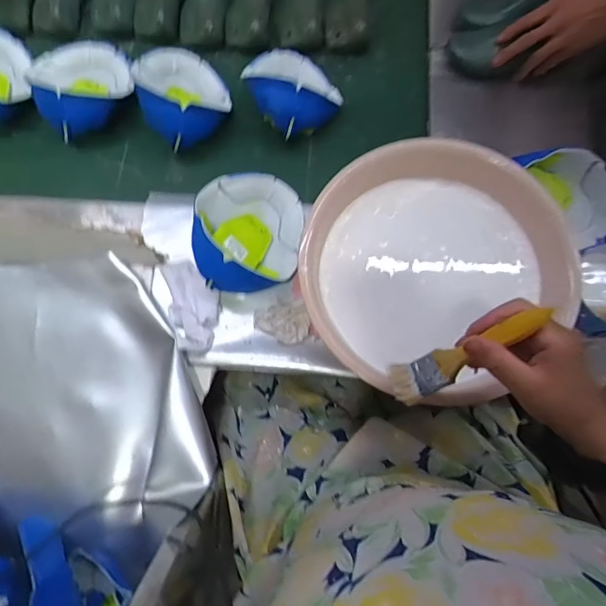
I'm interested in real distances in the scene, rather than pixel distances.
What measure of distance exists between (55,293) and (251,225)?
29.8cm

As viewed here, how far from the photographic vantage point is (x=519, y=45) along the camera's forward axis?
0.631 m

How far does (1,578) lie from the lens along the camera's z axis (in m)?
0.413

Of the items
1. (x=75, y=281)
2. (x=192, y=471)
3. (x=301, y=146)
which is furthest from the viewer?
(x=301, y=146)

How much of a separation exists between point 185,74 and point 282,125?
0.731 feet

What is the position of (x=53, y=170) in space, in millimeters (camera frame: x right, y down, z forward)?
(-412, -220, 717)

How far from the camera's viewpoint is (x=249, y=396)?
67.8cm

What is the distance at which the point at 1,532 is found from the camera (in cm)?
50.7

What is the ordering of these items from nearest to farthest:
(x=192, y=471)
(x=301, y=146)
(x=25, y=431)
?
(x=192, y=471) → (x=25, y=431) → (x=301, y=146)

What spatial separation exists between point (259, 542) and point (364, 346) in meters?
0.269

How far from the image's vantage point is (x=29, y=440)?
55.5cm

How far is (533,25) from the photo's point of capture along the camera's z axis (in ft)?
2.008

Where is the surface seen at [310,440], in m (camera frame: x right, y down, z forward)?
(0.011, 0.193, 0.608)

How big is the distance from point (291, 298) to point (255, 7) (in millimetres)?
529

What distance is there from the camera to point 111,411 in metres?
0.570

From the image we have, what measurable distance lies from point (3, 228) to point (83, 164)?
159 millimetres

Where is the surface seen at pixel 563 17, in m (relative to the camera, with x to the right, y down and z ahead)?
(0.352, -0.386, 0.585)

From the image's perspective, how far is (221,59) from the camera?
0.774m

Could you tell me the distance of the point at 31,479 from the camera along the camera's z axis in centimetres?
53.6

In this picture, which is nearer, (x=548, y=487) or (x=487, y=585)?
(x=487, y=585)

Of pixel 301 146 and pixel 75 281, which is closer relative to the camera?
pixel 75 281

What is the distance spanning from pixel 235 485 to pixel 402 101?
25.87 inches

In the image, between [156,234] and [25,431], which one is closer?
[25,431]
